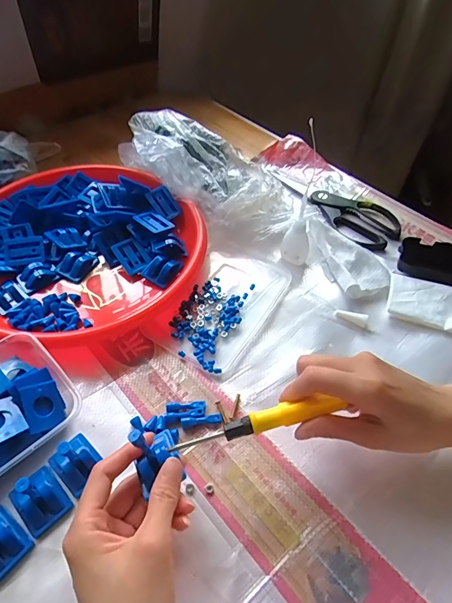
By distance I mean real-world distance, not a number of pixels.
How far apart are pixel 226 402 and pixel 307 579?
0.492 feet

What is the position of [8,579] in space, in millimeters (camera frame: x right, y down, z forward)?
(-159, 203, 281)

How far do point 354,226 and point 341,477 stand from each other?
33.6cm

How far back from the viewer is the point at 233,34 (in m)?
1.521

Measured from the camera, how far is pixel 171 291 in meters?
0.447

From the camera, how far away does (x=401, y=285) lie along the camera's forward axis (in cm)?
46.1

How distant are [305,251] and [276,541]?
1.018 feet

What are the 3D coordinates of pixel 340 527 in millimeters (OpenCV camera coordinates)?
(91, 179, 306)

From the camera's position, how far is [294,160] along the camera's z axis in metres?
0.633

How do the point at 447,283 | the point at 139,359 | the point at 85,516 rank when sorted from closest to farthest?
the point at 85,516, the point at 139,359, the point at 447,283

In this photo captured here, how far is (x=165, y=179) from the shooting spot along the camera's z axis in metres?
0.527

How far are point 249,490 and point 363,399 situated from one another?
0.125 meters

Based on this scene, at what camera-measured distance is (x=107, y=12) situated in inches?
25.64

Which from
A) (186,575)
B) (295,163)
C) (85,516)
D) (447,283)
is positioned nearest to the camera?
(85,516)

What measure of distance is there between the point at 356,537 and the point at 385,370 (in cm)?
13.3

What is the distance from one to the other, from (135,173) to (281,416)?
39.5cm

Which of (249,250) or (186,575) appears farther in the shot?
(249,250)

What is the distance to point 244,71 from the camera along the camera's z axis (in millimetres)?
1644

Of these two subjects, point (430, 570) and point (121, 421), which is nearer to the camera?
point (430, 570)

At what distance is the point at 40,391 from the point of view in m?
0.344

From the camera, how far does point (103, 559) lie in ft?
0.770

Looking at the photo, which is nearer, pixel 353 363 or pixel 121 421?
pixel 353 363

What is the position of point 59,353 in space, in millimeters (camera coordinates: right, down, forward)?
(-171, 53, 395)
